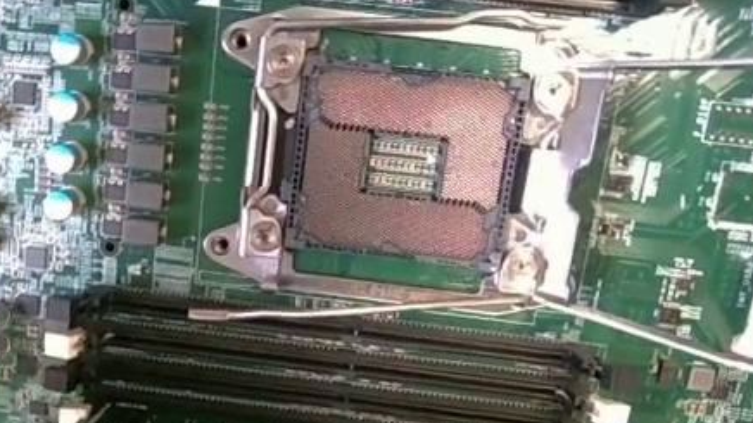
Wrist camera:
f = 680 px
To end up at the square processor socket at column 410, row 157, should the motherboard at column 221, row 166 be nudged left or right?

right

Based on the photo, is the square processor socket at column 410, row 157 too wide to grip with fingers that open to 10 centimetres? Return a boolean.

false

